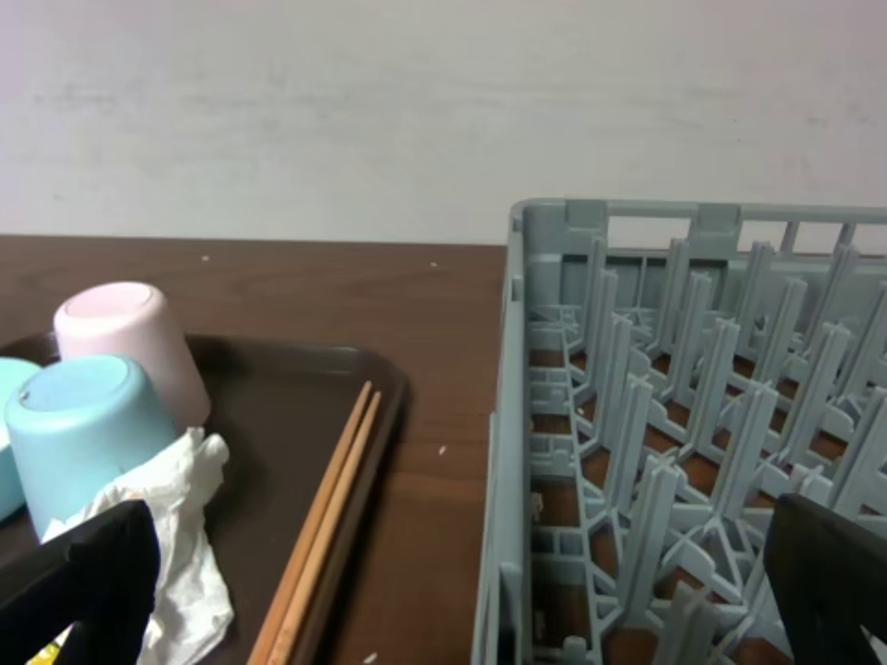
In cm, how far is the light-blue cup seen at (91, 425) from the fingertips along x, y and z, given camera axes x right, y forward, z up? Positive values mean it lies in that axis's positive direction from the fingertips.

[-15.2, 14.9, -0.4]

